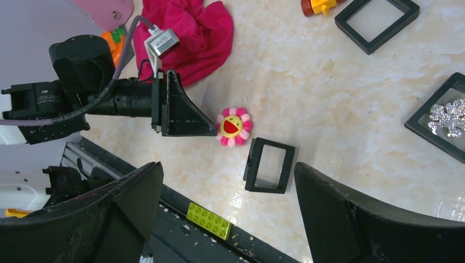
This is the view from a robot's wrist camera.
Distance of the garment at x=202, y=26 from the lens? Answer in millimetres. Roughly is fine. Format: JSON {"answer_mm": 457}
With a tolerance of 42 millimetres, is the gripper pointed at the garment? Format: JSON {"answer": false}
